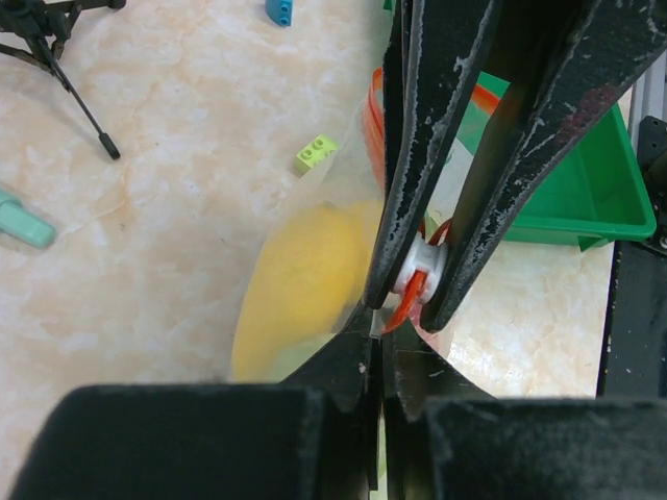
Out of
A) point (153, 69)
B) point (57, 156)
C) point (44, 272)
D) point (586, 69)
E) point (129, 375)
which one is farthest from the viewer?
point (153, 69)

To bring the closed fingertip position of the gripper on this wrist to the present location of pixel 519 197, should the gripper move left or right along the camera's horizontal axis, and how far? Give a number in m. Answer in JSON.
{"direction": "right", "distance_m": 0.021}

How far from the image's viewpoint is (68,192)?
1.308 ft

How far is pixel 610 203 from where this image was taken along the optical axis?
0.443 metres

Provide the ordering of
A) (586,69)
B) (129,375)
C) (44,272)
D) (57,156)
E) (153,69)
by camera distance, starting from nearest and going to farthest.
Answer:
1. (586,69)
2. (129,375)
3. (44,272)
4. (57,156)
5. (153,69)

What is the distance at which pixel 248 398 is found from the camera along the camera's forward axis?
3.5 centimetres

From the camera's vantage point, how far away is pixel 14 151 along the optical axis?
1.336 feet

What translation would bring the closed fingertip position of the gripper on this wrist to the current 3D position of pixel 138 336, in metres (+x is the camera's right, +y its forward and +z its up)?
(-0.163, 0.210, -0.047)

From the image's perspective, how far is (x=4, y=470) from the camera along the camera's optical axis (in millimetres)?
314

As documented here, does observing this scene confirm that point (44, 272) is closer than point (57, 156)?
Yes

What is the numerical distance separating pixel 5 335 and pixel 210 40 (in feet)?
1.097

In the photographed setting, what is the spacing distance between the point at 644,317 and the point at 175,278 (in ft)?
1.455

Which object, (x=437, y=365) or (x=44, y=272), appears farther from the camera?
(x=44, y=272)

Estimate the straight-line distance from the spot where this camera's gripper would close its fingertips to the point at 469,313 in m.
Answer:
0.278

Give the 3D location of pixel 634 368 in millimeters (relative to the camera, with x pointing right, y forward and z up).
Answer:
(285, 396, -112)

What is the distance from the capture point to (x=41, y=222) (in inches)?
14.32

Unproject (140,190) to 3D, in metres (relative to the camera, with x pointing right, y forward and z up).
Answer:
(-0.166, 0.408, 0.052)

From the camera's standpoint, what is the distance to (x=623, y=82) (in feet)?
0.237

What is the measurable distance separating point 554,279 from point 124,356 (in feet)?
1.263

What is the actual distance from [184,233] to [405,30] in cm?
32.2

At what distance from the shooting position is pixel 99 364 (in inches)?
13.66

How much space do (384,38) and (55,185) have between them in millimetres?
375

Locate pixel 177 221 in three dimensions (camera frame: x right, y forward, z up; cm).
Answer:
(-13.2, 40.0, 2.4)

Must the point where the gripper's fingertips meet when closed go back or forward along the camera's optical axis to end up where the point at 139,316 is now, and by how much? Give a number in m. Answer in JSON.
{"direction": "forward", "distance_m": 0.216}

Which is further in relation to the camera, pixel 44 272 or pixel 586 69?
pixel 44 272

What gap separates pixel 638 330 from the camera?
1.354ft

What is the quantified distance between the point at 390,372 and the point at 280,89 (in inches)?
17.32
